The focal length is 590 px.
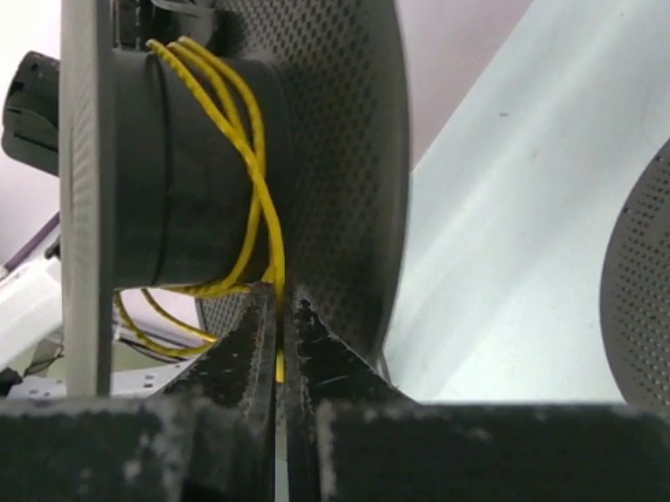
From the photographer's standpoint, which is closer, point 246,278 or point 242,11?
point 246,278

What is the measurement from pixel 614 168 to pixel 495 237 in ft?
0.38

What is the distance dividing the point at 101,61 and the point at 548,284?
39.8 centimetres

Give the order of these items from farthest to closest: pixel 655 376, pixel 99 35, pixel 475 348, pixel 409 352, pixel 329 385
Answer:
pixel 409 352 → pixel 475 348 → pixel 655 376 → pixel 99 35 → pixel 329 385

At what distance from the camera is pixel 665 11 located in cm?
44.4

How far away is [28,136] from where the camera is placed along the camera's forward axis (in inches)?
14.22

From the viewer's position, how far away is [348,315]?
0.510 ft

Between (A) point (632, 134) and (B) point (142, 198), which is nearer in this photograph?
(B) point (142, 198)

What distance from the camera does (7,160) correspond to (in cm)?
69.9

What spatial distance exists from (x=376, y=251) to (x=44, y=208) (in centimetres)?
72.1

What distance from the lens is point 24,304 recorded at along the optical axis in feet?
1.38

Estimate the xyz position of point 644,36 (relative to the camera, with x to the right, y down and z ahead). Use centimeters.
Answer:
(23.0, -16.1, 45.3)

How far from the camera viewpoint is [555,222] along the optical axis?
0.46 metres

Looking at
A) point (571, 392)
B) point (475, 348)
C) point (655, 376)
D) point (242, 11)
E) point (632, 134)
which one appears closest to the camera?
point (242, 11)

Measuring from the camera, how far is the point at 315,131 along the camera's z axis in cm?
16.8

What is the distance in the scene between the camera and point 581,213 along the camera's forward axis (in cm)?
44.4

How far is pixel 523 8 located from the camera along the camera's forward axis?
2.229ft

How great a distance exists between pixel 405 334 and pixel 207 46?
407 mm

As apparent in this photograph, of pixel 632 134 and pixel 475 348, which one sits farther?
pixel 475 348

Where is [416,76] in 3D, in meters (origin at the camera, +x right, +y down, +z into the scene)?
(0.095, -0.209, 0.708)

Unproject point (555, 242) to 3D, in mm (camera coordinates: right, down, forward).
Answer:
(163, -7, 456)

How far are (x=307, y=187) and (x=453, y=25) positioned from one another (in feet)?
1.89

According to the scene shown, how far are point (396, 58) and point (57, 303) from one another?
37.2 centimetres
